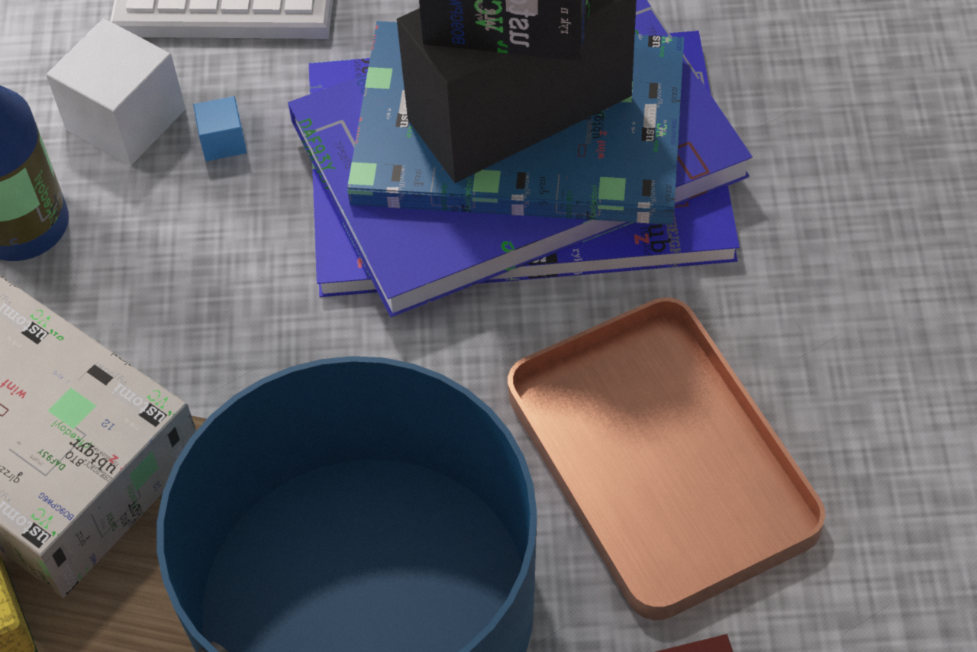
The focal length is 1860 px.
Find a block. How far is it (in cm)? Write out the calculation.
Position in the image: (220, 128)
Edges: (214, 100), (225, 156)
Apparent size = √((225 - 214)² + (156 - 100)²) = 57 px
Real size ≈ 3.2 cm
Depth = focal length × real size / apparent size = 1860 × 3.2 / 57 = 104.4 cm
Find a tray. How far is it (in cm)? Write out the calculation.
Position in the image: (664, 457)
Edges: (573, 509), (753, 401)
Apparent size = √((753 - 573)² + (509 - 401)²) = 210 px
Real size ≈ 11.1 cm
Depth = focal length × real size / apparent size = 1860 × 11.1 / 210 = 98.3 cm
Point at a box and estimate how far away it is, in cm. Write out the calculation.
Position in the image: (511, 90)
Edges: (405, 97), (631, 86)
Apparent size = √((631 - 405)² + (97 - 86)²) = 226 px
Real size ≈ 12.3 cm
Depth = focal length × real size / apparent size = 1860 × 12.3 / 226 = 101.2 cm
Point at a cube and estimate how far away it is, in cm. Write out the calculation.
Position in the image: (117, 91)
Edges: (74, 47), (160, 133)
Apparent size = √((160 - 74)² + (133 - 47)²) = 122 px
Real size ≈ 6.8 cm
Depth = focal length × real size / apparent size = 1860 × 6.8 / 122 = 103.7 cm
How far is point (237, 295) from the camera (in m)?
1.01
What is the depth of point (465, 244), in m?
0.99
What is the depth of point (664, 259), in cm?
101.0
